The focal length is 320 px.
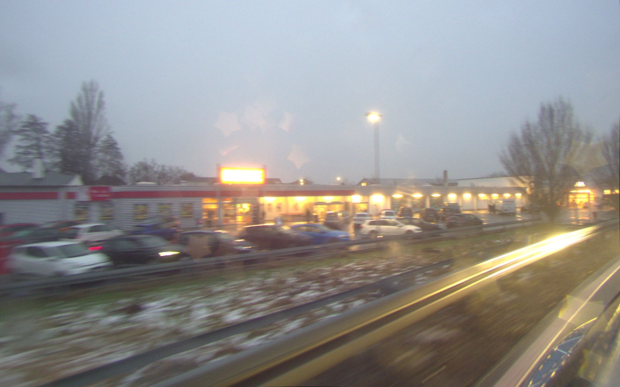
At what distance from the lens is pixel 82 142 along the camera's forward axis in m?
68.7

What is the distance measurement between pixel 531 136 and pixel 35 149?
78813mm

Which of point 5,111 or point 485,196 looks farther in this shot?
point 485,196

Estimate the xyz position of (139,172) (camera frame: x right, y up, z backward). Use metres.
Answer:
(-37.39, 3.75, -71.76)

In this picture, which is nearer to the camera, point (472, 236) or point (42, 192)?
point (472, 236)

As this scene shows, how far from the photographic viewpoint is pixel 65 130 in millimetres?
64992

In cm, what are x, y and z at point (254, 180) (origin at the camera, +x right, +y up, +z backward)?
(-626, 110, -3946)

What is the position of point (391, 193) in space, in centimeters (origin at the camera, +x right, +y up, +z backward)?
(1460, -58, -5484)

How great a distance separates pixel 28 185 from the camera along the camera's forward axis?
1217 inches

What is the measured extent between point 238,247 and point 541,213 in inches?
649

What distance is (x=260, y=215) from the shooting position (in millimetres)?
40834

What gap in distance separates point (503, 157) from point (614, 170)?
1167cm

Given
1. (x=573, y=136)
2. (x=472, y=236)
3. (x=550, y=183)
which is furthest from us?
(x=472, y=236)

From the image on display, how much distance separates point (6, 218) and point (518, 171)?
140 ft

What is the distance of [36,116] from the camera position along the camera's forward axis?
63448 mm

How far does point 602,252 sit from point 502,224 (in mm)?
22414

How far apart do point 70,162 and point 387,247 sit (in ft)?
224

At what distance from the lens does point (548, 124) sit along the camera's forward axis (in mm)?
17281

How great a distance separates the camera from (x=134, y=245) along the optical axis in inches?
562

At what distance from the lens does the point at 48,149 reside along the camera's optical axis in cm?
6375

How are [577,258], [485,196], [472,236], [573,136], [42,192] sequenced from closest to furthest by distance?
[577,258]
[573,136]
[472,236]
[42,192]
[485,196]

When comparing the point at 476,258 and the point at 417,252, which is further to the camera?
the point at 417,252

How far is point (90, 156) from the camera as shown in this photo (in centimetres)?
7018
